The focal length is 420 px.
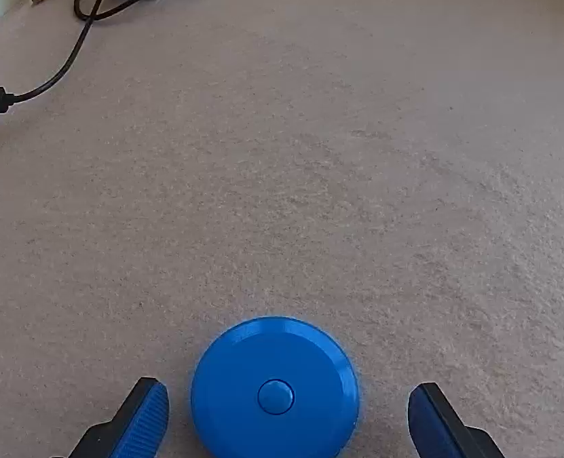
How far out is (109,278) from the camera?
0.141 m

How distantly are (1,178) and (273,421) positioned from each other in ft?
0.518

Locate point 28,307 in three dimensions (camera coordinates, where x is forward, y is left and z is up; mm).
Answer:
(133, 95, -27)

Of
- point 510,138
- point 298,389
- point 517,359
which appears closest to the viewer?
point 298,389

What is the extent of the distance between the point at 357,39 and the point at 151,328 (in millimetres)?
191

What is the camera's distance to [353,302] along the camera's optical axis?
0.472 feet

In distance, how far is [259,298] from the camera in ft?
0.466

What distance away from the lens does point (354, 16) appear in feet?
0.778

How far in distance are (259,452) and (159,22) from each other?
0.753 feet

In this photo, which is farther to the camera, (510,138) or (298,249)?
(510,138)

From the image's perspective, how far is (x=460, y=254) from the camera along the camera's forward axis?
15.8 cm

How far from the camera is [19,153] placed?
168 millimetres

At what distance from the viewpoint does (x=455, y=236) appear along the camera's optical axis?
6.35 inches

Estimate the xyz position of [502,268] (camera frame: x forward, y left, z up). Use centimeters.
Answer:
(15.6, -9.2, -1.5)

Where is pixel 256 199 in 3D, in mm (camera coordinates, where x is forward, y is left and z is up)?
(162, 10, 12)

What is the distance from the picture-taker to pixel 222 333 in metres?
0.123

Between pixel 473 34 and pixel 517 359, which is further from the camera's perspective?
pixel 473 34

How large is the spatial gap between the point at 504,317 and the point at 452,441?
0.082m

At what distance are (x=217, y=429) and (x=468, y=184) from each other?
0.480ft

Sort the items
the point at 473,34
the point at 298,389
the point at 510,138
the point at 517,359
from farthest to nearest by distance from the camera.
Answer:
the point at 473,34, the point at 510,138, the point at 517,359, the point at 298,389

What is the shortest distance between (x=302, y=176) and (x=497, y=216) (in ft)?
0.290

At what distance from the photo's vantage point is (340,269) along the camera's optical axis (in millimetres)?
150

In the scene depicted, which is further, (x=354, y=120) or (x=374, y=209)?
(x=354, y=120)
